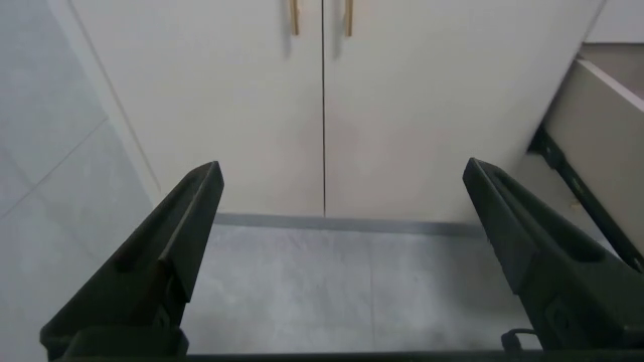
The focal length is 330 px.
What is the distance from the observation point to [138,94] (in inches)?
24.73

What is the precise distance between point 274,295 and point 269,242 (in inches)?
6.76

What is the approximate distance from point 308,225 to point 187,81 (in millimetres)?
527

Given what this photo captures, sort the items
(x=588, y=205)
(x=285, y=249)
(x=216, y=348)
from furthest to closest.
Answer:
(x=285, y=249) → (x=216, y=348) → (x=588, y=205)

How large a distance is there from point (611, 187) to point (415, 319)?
47.5 cm

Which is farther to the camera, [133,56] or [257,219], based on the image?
[257,219]

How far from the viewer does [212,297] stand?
809mm

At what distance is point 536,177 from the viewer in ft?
2.29

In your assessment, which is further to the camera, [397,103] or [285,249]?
[285,249]

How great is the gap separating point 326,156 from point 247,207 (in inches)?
10.79

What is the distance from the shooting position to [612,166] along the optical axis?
0.46m

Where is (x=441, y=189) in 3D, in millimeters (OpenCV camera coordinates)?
(278, 14, 745)

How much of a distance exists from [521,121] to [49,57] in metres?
0.84

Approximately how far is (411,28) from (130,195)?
2.281ft

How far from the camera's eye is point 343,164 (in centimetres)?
71.6

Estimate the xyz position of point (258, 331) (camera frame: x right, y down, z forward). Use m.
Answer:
(-0.144, 0.341, 0.742)

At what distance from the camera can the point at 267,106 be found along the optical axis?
625mm

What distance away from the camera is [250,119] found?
648 millimetres

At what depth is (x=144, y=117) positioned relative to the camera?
664mm

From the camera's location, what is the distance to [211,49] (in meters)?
0.56

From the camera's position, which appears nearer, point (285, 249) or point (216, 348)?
point (216, 348)

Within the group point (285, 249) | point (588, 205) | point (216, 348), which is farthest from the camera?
point (285, 249)

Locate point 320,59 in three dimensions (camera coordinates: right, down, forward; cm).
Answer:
(0.0, -21.1, 55.3)
